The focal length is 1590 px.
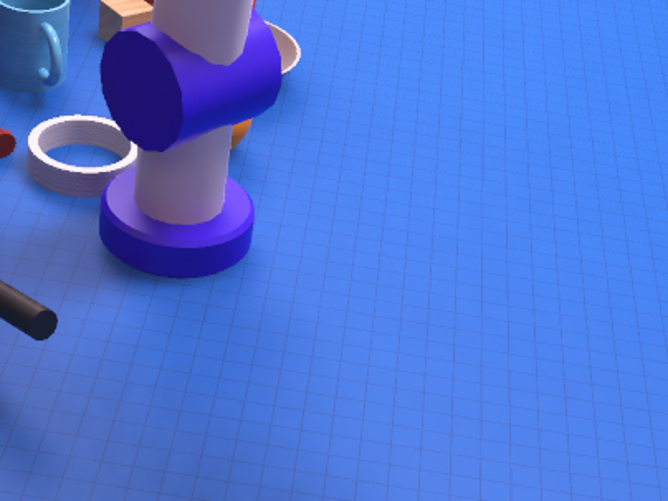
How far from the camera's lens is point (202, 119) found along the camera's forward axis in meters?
1.142

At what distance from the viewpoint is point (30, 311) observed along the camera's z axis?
3.397 feet

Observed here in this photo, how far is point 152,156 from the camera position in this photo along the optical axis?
1187mm

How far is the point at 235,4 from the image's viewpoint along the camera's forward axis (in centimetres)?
111.4

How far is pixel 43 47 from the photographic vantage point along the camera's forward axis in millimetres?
1393
